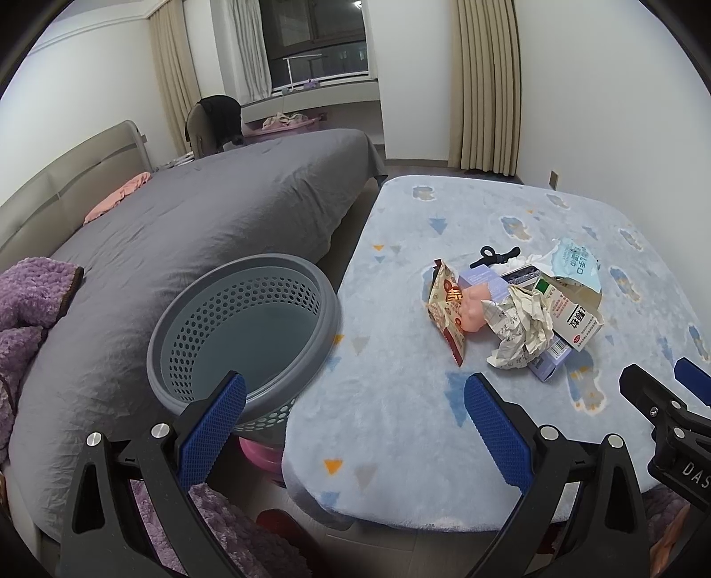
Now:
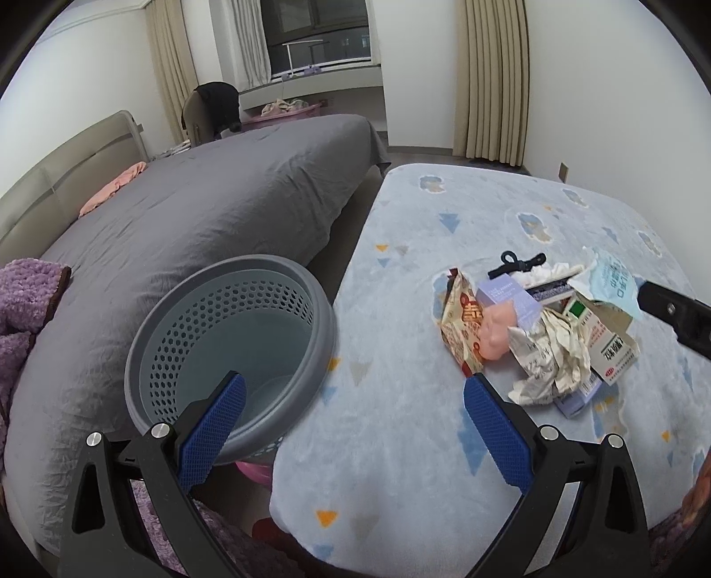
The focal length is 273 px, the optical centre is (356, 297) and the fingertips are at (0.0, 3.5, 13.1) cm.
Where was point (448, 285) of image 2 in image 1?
[433, 274]
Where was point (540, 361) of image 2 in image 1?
[509, 326]
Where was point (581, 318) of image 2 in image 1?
[546, 293]
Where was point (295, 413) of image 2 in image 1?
[304, 379]
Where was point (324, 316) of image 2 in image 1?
[330, 302]
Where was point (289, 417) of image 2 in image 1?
[299, 382]
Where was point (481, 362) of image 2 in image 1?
[462, 333]
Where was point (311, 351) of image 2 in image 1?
[318, 330]
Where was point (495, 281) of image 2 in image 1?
[474, 269]
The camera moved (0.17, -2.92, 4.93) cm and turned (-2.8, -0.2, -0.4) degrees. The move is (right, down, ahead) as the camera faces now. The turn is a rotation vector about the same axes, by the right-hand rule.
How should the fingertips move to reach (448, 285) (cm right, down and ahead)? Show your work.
Same point in image 1: (433, 274)
Lens distortion: small
Without the rotation = (433, 274) rotated by (2.8, 0.2, 0.4) degrees = (435, 261)
Disparity in y = 261 - 285 = -24 px
Pixels from centre = 261 - 297 = -36 px
Depth = (focal length × move down - pixels from centre × move ahead) / disparity = (273 × (-2.92) - (-36) × 4.93) / (-24) = (-797.16 - (-177.48)) / (-24) = -619.68 / (-24) = 25.8 cm
Right of the camera ≈ 9.1 cm
Down from the camera ≈ -1.2 cm
Offset = (right, down, depth) - fingertips = (9.1, -1.2, 25.8) - (0.0, 3.5, 13.1) = (9.1, -4.7, 12.7) cm
Between the fingers? no
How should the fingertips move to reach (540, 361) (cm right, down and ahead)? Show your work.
Same point in image 1: (509, 326)
Lens distortion: too large to triangulate
Depth ≈ 15.7 cm
Right of the camera ≈ 13.0 cm
Down from the camera ≈ 4.5 cm
Offset = (right, down, depth) - fingertips = (13.0, 4.5, 15.7) - (0.0, 3.5, 13.1) = (13.0, 1.0, 2.6) cm
Between the fingers? no
